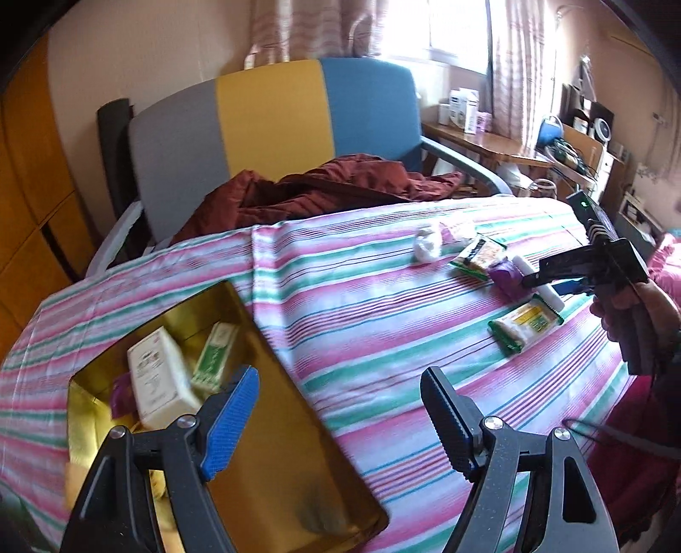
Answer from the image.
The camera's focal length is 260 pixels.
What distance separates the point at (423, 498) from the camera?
6.2 inches
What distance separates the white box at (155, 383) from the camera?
7.4 inches
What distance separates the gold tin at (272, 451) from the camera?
7.8 inches
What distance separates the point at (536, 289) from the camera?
11.4 inches
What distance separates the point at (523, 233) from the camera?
16.5 inches
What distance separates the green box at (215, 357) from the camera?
9.0 inches
